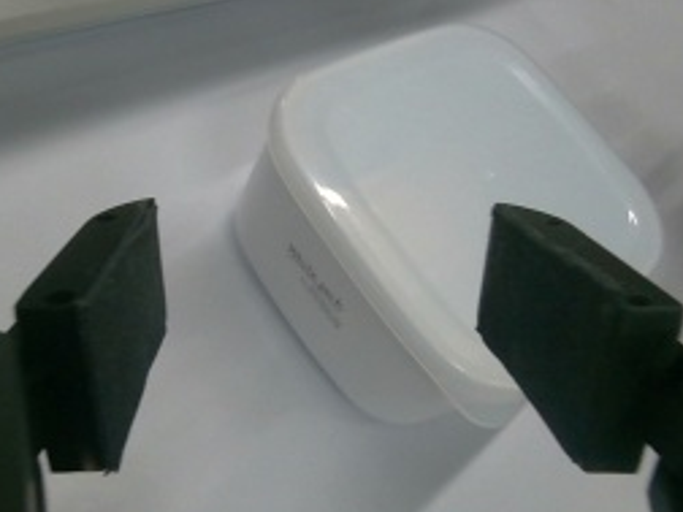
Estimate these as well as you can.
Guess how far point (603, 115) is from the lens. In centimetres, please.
Roughly 36.5cm from the viewpoint.

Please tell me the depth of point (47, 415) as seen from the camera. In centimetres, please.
I'd say 7.5cm.

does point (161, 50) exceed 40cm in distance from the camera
Nope

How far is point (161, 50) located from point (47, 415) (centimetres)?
Around 20.0cm.

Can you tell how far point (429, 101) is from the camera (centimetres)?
Approximately 19.6cm.

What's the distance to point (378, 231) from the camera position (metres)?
It's 0.161m away.

